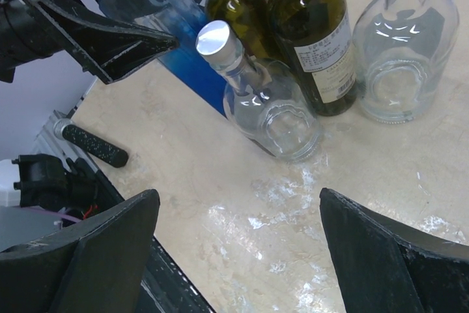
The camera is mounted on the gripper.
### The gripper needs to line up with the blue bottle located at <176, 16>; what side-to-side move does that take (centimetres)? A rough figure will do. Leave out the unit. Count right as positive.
-6

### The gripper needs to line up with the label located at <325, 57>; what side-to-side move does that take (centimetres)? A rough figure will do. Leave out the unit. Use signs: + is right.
9

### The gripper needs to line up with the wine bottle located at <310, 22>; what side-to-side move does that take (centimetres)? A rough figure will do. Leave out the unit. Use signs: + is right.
6

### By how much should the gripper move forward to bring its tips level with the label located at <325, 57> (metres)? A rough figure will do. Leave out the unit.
0.19

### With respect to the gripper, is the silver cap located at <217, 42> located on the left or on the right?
left

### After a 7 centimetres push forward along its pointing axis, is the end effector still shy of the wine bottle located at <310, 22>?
yep

